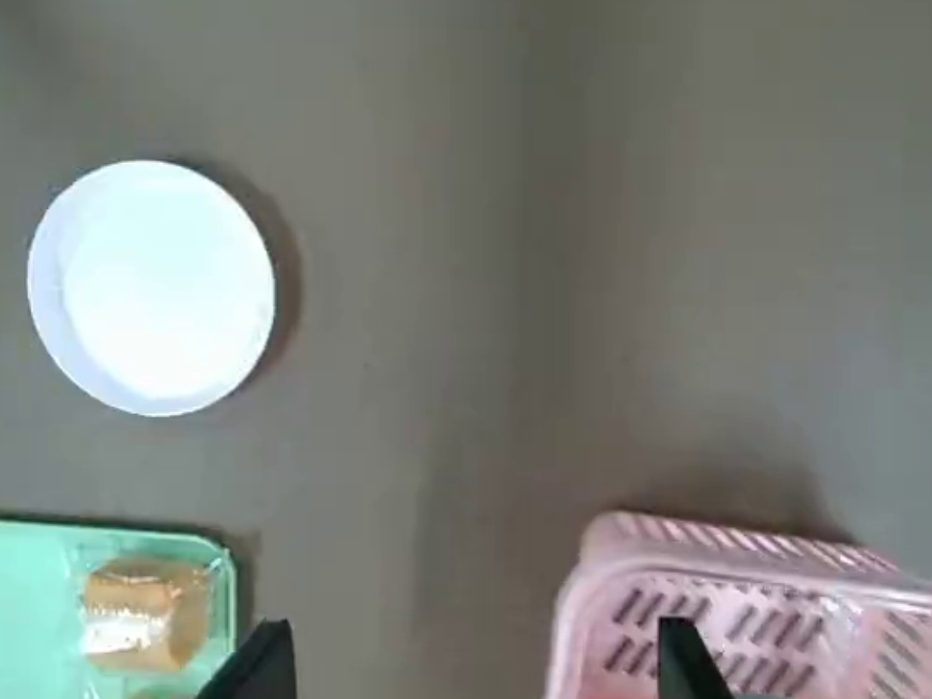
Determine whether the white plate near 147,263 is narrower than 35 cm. Yep
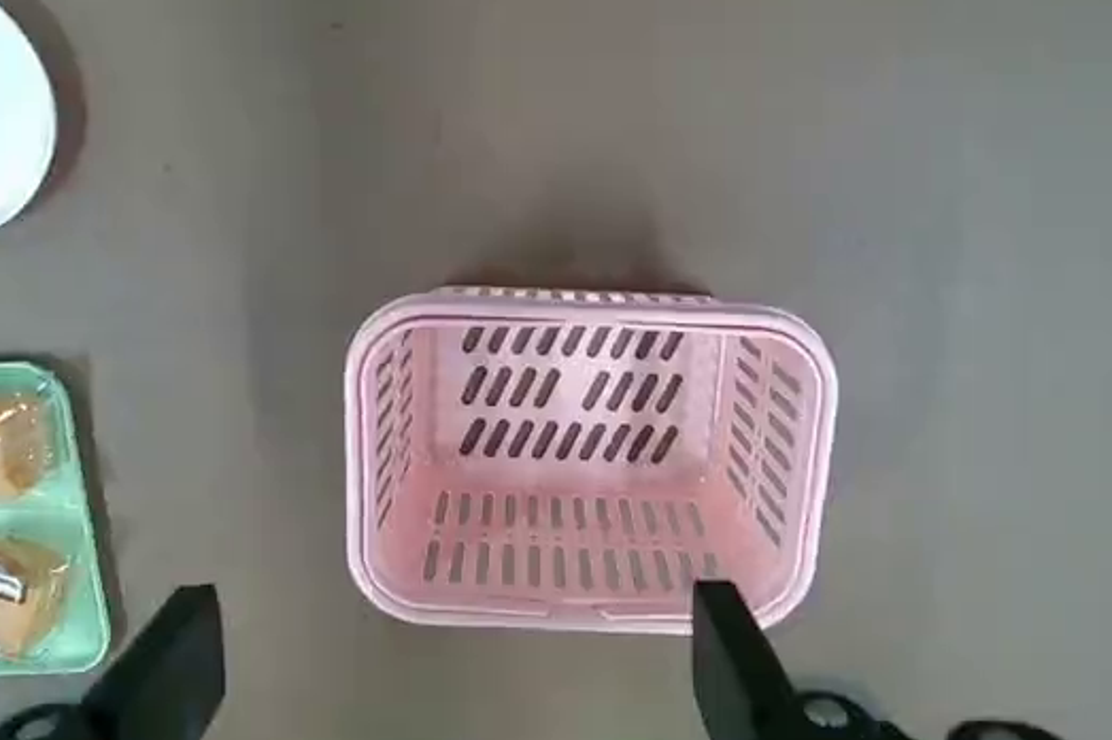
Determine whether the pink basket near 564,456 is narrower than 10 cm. Nope
